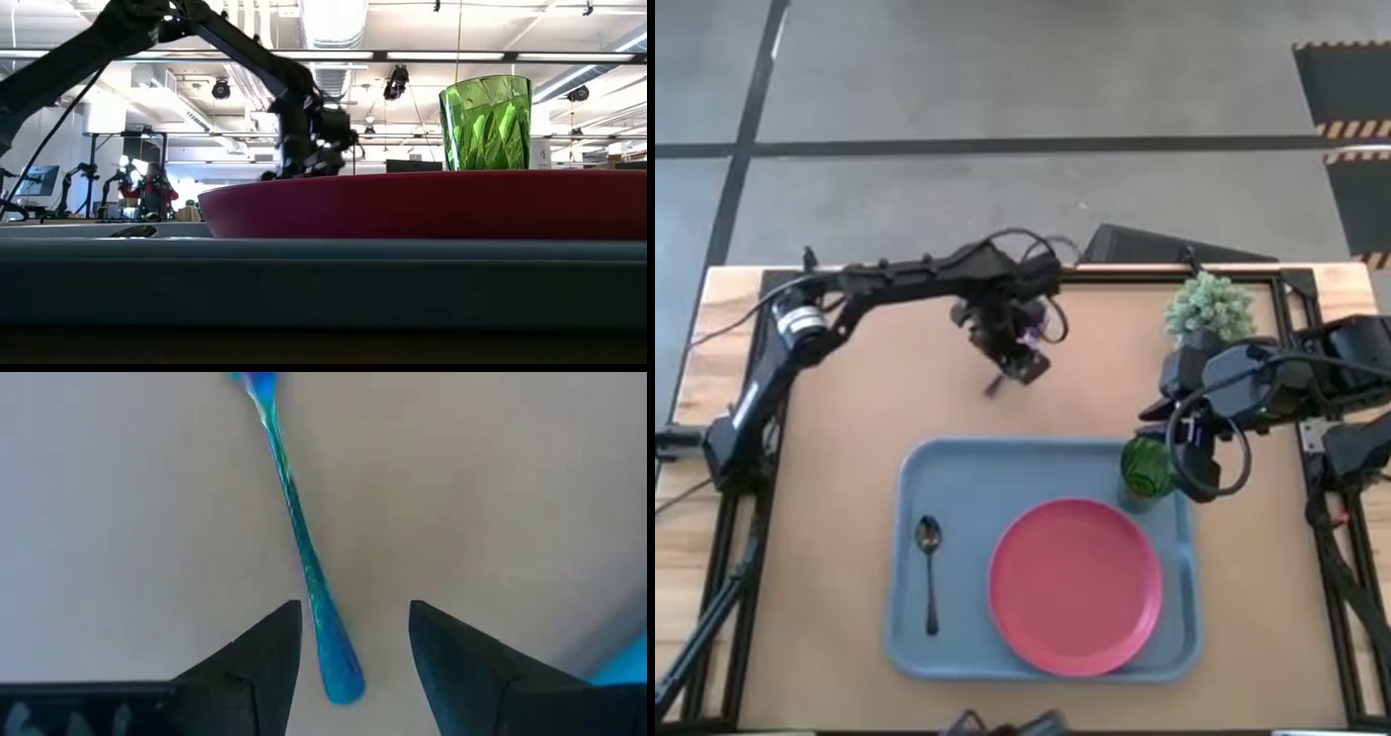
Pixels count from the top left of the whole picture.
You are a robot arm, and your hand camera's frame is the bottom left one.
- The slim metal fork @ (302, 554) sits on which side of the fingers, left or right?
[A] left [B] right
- A
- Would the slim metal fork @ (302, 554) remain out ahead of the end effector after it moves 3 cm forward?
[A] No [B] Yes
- A
